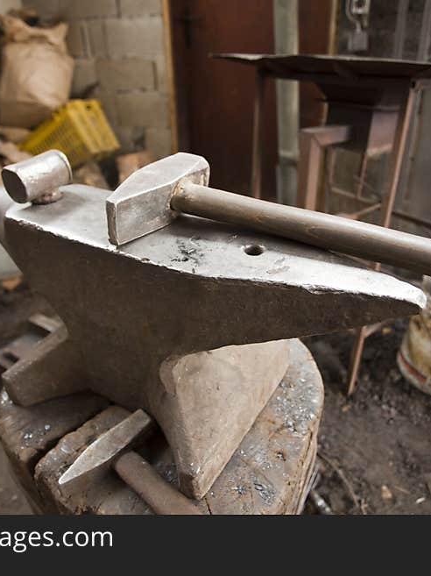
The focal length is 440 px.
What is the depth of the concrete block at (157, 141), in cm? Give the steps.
Edges: (155, 127), (155, 159)
Physical size ≈ 32.4 cm
Size in the image = 159 - 127 = 32 px
Distance from the camera = focal length · physical size / size in the image = 440 · 32.4 / 32 = 445.5 cm
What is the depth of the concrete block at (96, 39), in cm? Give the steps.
Edges: (93, 20), (97, 57)
Physical size ≈ 35.1 cm
Size in the image = √((97 - 93)² + (57 - 20)²) = 37 px
Distance from the camera = focal length · physical size / size in the image = 440 · 35.1 / 37 = 417.4 cm
